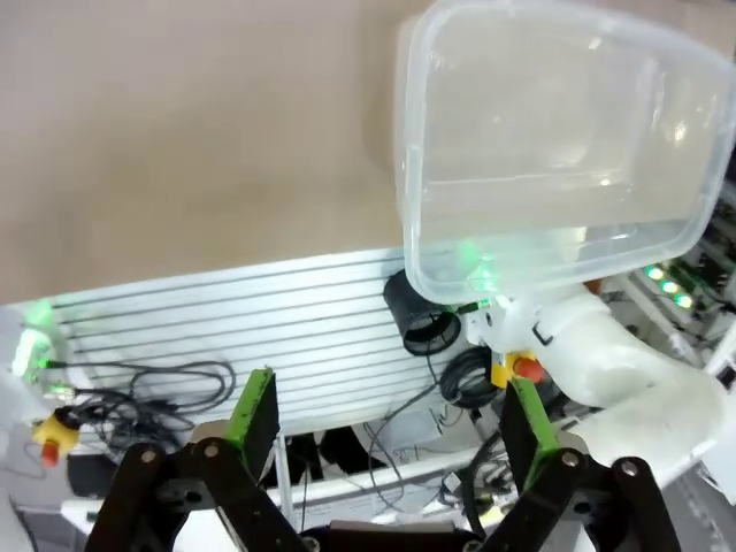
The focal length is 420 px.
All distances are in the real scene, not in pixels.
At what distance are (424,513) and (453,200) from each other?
2.591 ft

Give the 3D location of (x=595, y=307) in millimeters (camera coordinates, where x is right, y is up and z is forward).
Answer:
(277, -31, 458)

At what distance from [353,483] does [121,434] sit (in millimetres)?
446

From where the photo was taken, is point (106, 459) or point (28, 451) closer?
point (106, 459)

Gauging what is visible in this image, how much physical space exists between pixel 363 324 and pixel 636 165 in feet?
1.45

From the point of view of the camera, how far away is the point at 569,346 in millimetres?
443

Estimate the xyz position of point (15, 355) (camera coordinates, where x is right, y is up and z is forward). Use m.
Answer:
(-0.493, -0.103, 0.426)

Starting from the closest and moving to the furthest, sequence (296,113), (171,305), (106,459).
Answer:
(296,113) → (171,305) → (106,459)

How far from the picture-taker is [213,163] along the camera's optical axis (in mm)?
295

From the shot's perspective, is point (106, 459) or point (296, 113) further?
point (106, 459)

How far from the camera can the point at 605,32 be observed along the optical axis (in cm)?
28.9

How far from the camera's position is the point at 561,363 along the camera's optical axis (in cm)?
45.2

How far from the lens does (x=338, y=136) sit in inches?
12.07

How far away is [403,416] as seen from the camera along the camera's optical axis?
0.80 m

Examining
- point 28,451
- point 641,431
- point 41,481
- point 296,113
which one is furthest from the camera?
point 41,481

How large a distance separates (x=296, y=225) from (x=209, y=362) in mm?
367

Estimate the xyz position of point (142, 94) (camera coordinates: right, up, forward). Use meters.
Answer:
(-0.162, 0.134, 0.247)

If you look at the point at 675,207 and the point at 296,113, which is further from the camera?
the point at 675,207

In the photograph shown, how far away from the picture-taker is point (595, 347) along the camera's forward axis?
1.384 feet

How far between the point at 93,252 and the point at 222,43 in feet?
0.68

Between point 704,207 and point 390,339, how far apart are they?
0.49 meters

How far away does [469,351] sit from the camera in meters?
0.72

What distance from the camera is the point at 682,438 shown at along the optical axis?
30.8 centimetres
